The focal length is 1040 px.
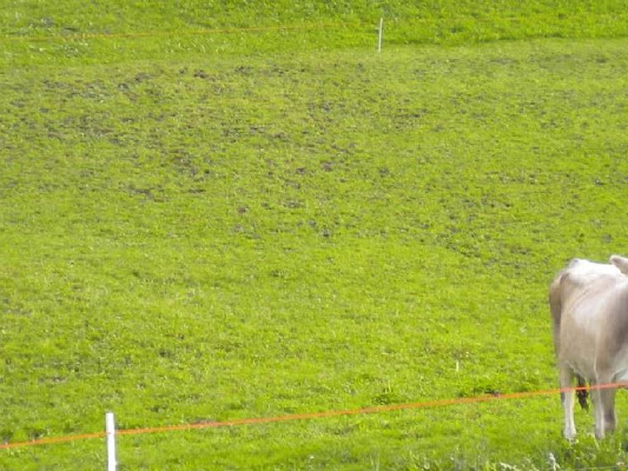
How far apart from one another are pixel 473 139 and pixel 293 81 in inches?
256

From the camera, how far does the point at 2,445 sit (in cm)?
1419

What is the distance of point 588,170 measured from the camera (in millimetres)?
27707

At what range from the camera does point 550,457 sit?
34.7ft

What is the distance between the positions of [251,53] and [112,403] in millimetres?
20910

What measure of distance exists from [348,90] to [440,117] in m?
3.21

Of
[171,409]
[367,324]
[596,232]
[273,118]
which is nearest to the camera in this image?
[171,409]

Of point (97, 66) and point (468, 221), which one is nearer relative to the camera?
point (468, 221)

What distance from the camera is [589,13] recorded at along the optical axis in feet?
127

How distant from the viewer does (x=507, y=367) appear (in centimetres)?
1778

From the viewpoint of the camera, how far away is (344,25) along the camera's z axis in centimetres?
3758

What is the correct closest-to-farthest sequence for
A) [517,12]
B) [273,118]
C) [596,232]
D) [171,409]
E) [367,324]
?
[171,409], [367,324], [596,232], [273,118], [517,12]

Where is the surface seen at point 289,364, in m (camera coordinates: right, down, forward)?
(-0.43, 2.22, 17.93)

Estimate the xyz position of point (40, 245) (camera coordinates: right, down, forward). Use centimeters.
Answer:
(-601, 22, 2283)

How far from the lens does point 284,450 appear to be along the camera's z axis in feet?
45.9

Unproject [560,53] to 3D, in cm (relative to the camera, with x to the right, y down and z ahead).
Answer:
(830, -614, 3520)

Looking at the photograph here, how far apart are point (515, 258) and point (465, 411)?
26.2 feet

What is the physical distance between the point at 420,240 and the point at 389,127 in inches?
272

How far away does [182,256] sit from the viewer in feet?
74.5

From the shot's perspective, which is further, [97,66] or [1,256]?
[97,66]

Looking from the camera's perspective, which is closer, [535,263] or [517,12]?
[535,263]

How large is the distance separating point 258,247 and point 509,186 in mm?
7347

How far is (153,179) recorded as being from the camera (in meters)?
26.7
